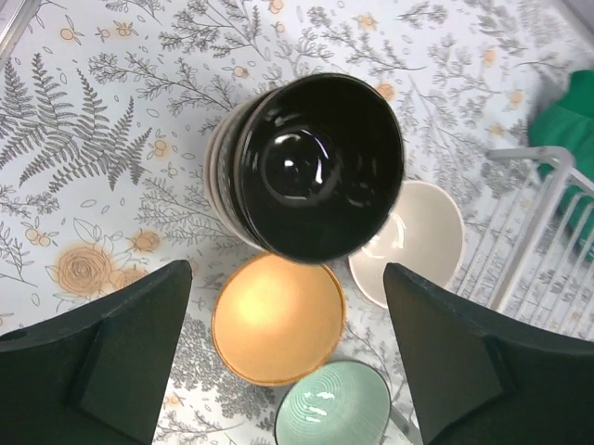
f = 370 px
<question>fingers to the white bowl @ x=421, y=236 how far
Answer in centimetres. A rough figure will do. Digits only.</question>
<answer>25</answer>
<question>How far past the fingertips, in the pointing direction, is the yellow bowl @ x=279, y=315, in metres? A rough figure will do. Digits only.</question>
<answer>0.07</answer>
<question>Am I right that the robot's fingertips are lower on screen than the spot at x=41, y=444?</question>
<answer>no</answer>
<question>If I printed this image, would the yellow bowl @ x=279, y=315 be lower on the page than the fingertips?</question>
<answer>yes</answer>
